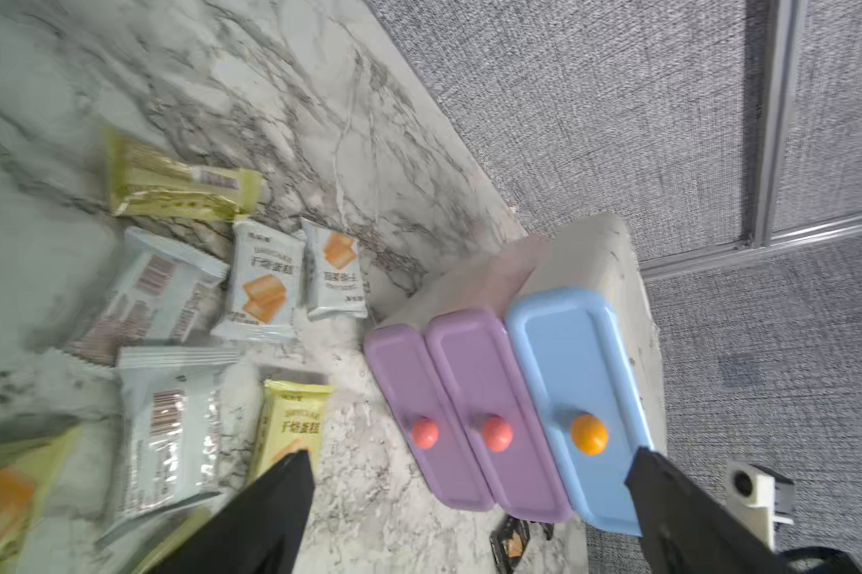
Query: For alignment with the flatter yellow-green packet located at (163, 186), what lateral step should the arm take?
Result: Left by 17.5 centimetres.
Query: distance gripper fingertips→the purple drawer located at (467, 338)?
Result: About 16.2 centimetres.
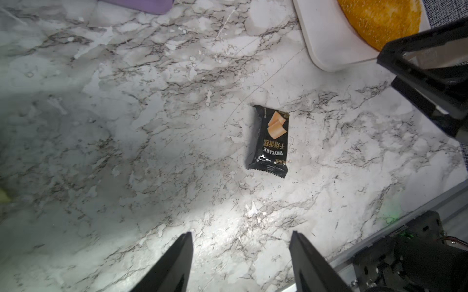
Query: For alignment with the black packet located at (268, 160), what lateral step should the arm take?
Result: Right by 3.5 centimetres.
